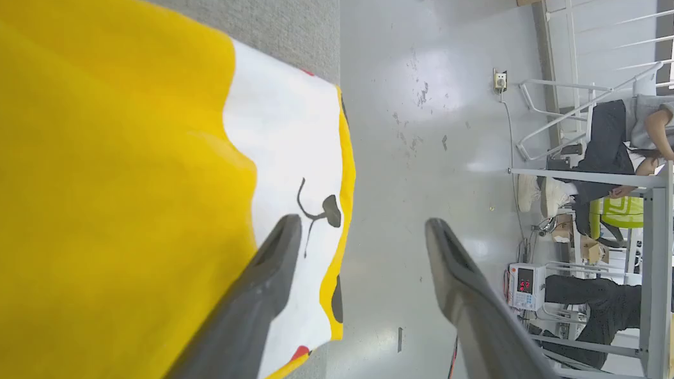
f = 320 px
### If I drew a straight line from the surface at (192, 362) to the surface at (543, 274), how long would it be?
Approximately 230 centimetres.

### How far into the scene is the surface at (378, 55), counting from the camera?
Approximately 87 centimetres.

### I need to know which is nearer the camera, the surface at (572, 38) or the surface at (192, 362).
The surface at (192, 362).

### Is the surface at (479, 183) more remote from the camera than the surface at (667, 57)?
No.

